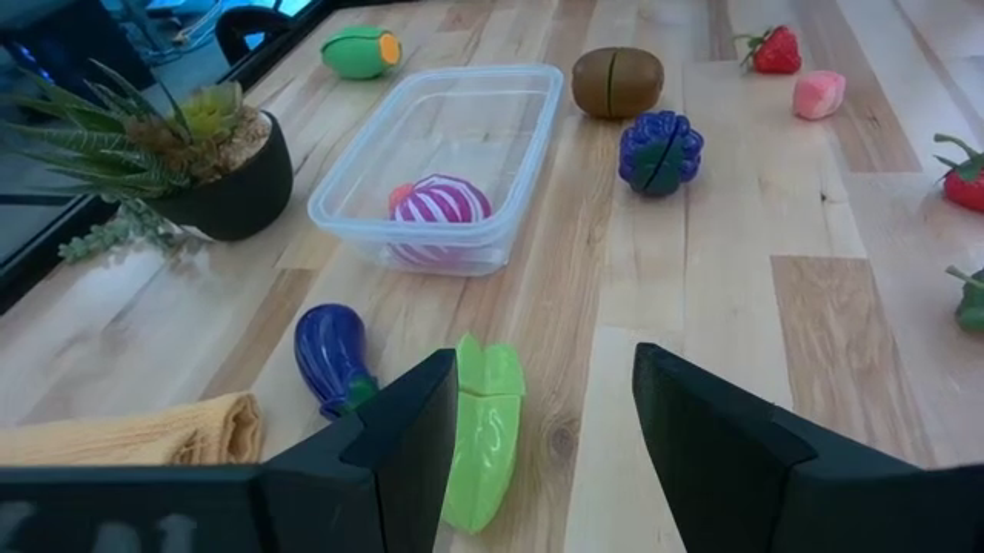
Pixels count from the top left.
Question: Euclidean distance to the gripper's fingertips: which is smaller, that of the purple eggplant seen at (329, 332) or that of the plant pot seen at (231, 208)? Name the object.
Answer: purple eggplant

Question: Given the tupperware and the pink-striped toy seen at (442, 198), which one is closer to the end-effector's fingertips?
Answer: pink-striped toy

